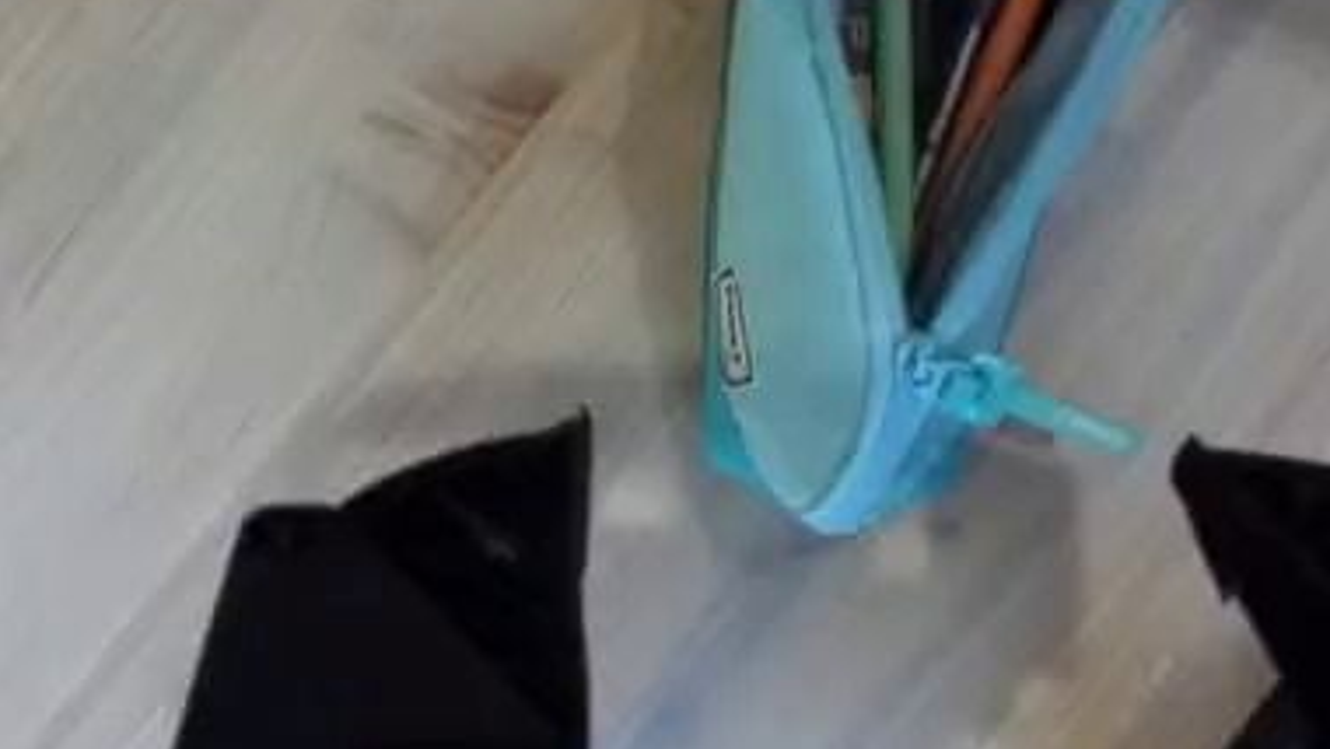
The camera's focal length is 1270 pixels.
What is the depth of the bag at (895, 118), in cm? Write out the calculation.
Real size: about 9.5 cm
Opposite edges: (722, 96), (1086, 143)
Size in pixels = sqrt((1086 - 722)^2 + (143 - 96)^2) = 367 px
Distance from the camera = focal length * real size / size in pixels = 1270 * 9.5 / 367 = 32.9 cm
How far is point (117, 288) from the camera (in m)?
0.41
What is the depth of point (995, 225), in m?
0.32
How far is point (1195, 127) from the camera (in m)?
0.41
